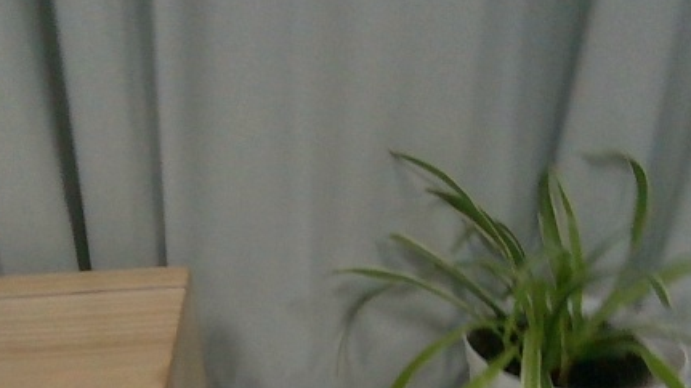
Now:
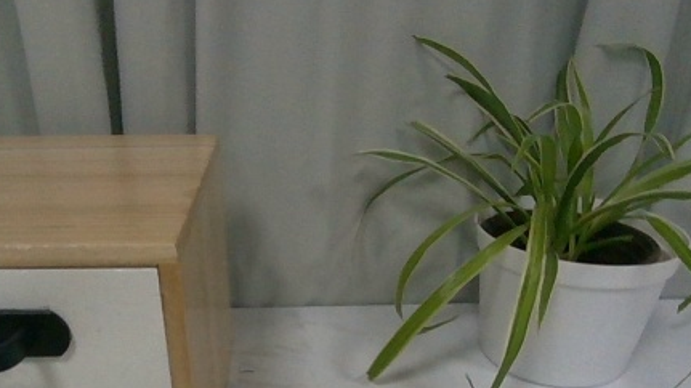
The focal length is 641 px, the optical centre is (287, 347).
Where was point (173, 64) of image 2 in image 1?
[139, 192]
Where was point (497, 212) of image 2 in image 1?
[485, 323]
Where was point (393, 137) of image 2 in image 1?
[373, 249]
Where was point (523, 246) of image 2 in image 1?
[516, 372]
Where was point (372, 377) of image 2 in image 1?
out of view
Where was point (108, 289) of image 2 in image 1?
out of view
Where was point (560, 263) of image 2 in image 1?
out of view
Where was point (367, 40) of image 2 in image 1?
[342, 158]
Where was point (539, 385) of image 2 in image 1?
out of view
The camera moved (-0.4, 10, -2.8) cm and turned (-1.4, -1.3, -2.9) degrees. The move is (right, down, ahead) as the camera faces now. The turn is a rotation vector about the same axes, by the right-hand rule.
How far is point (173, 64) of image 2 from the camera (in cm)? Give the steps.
In image 1: (139, 192)
Lens distortion: small
With the camera's turn undone = (139, 192) rotated by (1.4, 1.3, 2.9) degrees = (162, 169)
Disparity in y = 169 − 64 = 105 px
Pixels from centre = 169 − 347 = -178 px
Depth = (focal length × move down − pixels from centre × move ahead) / disparity = (641 × 10 − (-178) × (-2.8)) / 105 = (6410 − 498.4) / 105 = 5911.6 / 105 = 56.3 cm
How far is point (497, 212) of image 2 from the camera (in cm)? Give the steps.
In image 1: (485, 323)
Lens distortion: small
With the camera's turn undone = (485, 323) rotated by (1.4, 1.3, 2.9) degrees = (503, 318)
Disparity in y = 318 − 212 = 106 px
Pixels from centre = 318 − 347 = -29 px
Depth = (focal length × move down − pixels from centre × move ahead) / disparity = (641 × 10 − (-29) × (-2.8)) / 106 = (6410 − 81.2) / 106 = 6328.8 / 106 = 59.7 cm
